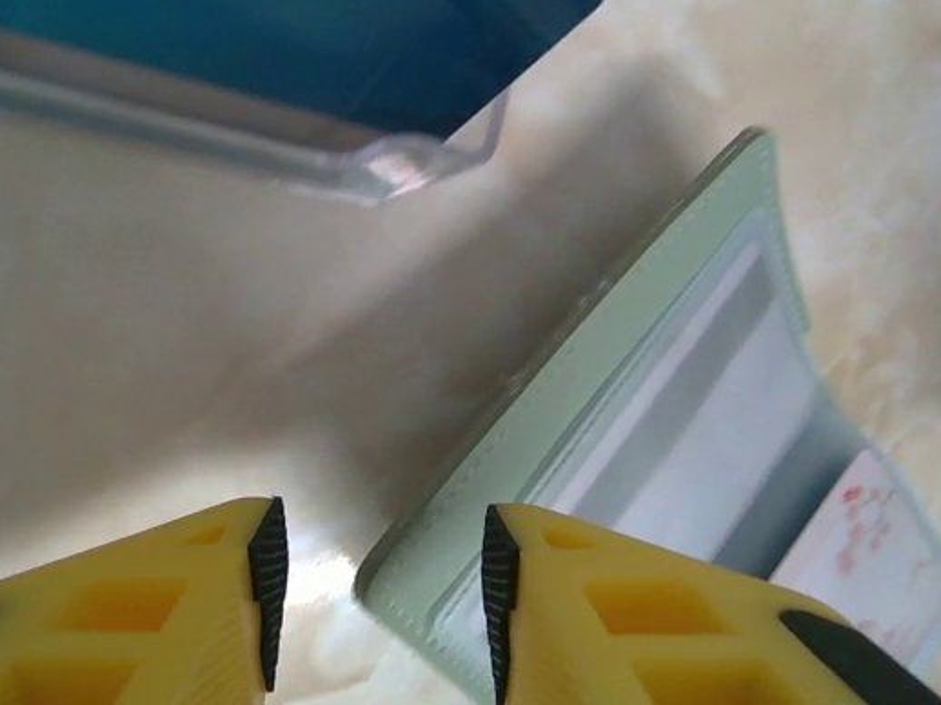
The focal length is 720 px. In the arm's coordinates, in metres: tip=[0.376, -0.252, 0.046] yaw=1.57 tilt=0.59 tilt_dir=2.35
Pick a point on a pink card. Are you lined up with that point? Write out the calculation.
Pink card: pixel (867, 558)
Going straight down, the gripper lands at: (308, 467)
Gap right in the image ≈ 0.124 m
Gap up in the image ≈ -0.031 m
Image right, in the arm's axes = (cos(yaw), sin(yaw)) = (cos(1.57), sin(1.57)) = (0.001, 1.000)
Image up, in the arm's axes = (-sin(yaw), cos(yaw)) = (-1.000, 0.001)
Move = gap right × image right + gap up × image up = 0.124 × (0.001, 1.000) + (-0.031) × (-1.000, 0.001) = (0.031, 0.124) m
New position = tip + move = (0.376, -0.252) + (0.031, 0.124) = (0.407, -0.128) m
Length of the move = √(0.031² + 0.124²) = 0.128 m
Lined up (within 0.02 m)? 0.128 ≥ 0.02, so no
